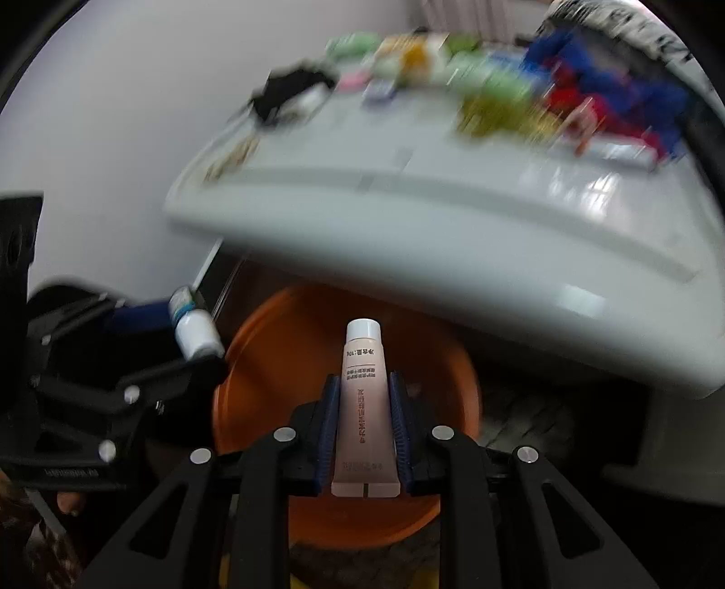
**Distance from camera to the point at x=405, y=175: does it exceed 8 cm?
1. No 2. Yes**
2

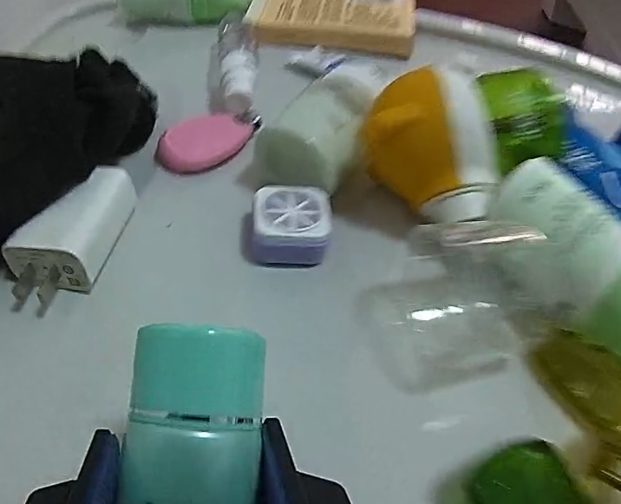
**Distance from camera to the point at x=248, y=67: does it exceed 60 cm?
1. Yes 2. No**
2

